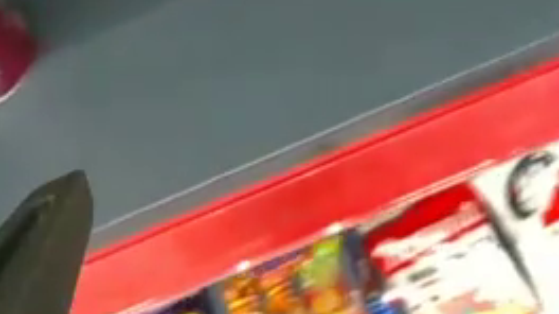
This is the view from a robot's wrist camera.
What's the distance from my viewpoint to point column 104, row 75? About 40.4cm.
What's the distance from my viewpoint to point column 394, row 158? About 32.7cm.
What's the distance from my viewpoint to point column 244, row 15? About 39.3cm.
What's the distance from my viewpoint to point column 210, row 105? About 36.2cm.
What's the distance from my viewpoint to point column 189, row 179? About 33.8cm.
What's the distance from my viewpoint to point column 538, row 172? About 68.0cm.
